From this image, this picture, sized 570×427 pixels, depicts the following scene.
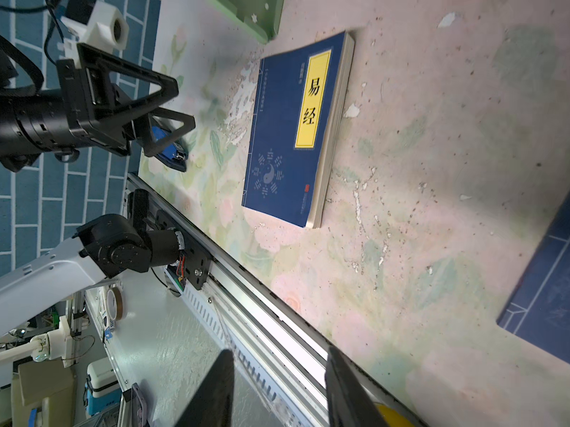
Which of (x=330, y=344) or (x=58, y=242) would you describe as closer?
(x=330, y=344)

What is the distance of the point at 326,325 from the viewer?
0.275 meters

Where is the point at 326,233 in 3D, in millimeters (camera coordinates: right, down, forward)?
(47, 22, 275)

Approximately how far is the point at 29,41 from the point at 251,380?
2.219 ft

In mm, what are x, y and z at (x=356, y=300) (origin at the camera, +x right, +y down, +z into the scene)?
(74, 86, 254)

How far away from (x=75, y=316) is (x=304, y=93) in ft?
3.953

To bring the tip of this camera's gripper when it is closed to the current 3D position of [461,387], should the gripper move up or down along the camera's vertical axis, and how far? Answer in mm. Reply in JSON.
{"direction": "down", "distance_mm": 82}

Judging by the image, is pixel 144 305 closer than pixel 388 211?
No

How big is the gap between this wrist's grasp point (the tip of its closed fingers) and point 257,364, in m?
0.292

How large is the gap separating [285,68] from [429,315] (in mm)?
290

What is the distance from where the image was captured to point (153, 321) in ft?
1.772

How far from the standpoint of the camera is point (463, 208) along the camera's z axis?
0.202 m

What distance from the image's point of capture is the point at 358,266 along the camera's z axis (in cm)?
25.3

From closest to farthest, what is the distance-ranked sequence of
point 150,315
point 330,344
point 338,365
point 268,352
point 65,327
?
point 338,365, point 330,344, point 268,352, point 150,315, point 65,327

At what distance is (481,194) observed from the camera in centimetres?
19.5

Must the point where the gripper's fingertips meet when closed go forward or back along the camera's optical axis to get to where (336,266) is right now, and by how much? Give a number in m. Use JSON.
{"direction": "forward", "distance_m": 0.175}

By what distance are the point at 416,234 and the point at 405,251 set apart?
0.66 inches

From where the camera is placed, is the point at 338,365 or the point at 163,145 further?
the point at 163,145

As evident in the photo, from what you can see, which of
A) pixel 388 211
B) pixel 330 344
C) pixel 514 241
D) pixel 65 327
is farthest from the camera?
pixel 65 327

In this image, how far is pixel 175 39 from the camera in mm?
477

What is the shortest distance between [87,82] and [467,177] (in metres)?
0.319

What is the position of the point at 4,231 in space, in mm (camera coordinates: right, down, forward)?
(-597, 35, 489)

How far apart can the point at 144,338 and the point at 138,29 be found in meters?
0.677

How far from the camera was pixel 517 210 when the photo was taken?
0.603ft

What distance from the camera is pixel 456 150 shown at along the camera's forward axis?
0.673 feet

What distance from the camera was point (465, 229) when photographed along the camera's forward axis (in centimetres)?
20.1

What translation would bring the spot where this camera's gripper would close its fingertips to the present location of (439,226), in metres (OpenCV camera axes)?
(0.136, -0.043, 0.119)
